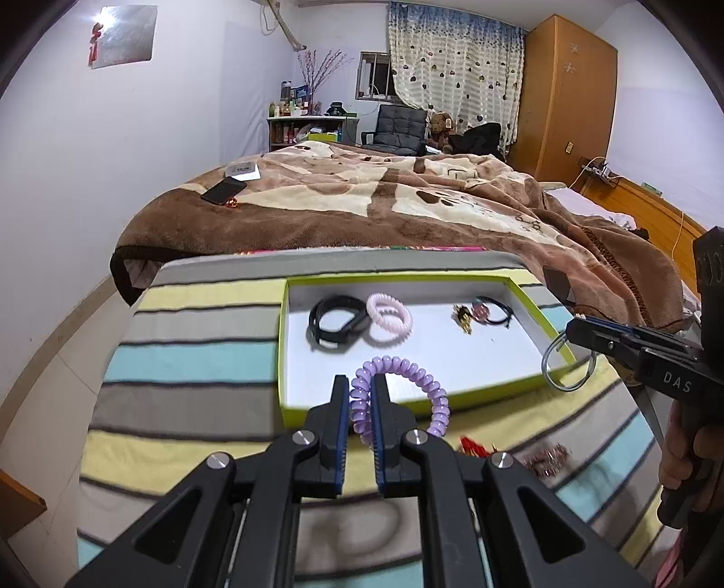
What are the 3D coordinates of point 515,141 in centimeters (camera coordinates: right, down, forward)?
(137.1, -147.3, 180.8)

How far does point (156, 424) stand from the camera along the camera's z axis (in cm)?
16.6

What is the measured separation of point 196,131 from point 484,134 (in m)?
2.255

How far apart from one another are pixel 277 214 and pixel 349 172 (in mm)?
440

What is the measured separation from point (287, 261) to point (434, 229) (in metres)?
0.427

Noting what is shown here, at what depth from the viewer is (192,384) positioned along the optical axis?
7.97 inches

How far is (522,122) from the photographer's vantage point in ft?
5.292

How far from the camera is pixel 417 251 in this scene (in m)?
0.403

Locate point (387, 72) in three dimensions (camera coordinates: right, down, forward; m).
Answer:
(0.272, -2.215, 1.865)

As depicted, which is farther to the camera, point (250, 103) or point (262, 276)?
point (250, 103)

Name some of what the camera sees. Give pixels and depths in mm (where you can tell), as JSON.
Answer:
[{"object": "brown blanket", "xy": [385, 204], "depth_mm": 761}, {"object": "pink coil tie", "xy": [389, 317]}, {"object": "pink charm", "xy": [479, 310], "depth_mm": 297}, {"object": "purple coil tie", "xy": [408, 385]}, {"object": "phone", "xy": [225, 190], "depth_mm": 705}, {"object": "black band", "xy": [330, 321]}]

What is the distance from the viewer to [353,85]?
2.006 metres

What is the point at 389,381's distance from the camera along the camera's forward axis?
22.7 centimetres

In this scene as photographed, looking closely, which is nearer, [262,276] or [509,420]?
[509,420]

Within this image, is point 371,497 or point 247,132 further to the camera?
point 247,132

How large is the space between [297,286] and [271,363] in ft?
0.287

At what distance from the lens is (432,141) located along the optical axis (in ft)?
6.790

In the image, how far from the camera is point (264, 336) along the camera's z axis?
0.843ft
